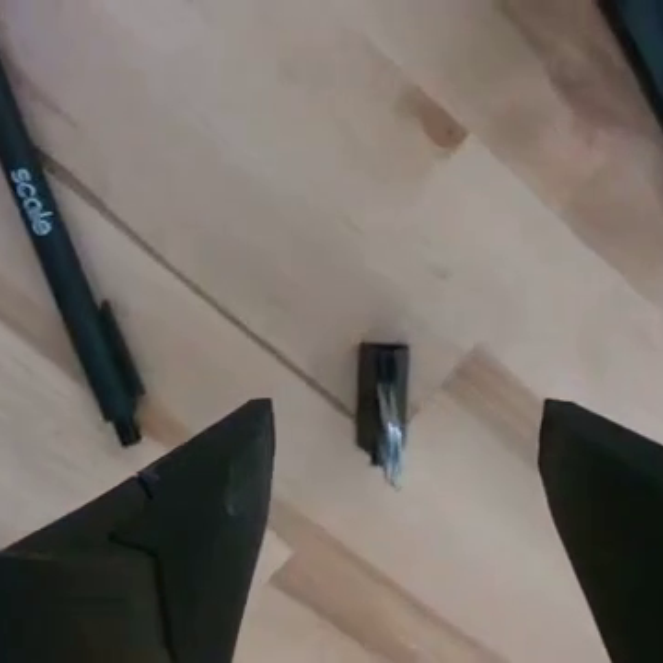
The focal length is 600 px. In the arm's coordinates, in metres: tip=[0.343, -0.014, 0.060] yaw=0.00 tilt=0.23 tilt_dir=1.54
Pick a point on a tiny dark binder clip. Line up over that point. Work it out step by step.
Tiny dark binder clip: pixel (383, 398)
Going straight down, the gripper lands at: (397, 360)
Error right in the picture ≈ -0.004 m
Error up in the picture ≈ -0.011 m
Picture right, in the arm's axes = (cos(yaw), sin(yaw)) = (cos(0.00), sin(0.00)) = (1.000, 0.000)
Picture up, in the arm's axes = (-sin(yaw), cos(yaw)) = (0.000, 1.000)
Move = error right × picture right + error up × picture up = -0.004 × (1.000, 0.000) + (-0.011) × (0.000, 1.000) = (-0.004, -0.011) m
Target = tip + move = (0.343, -0.014) + (-0.004, -0.011) = (0.339, -0.025) m
Length of the move = √((-0.004)² + (-0.011)²) = 0.012 m
Lined up already (within 0.02 m)? 0.012 < 0.02, so yes
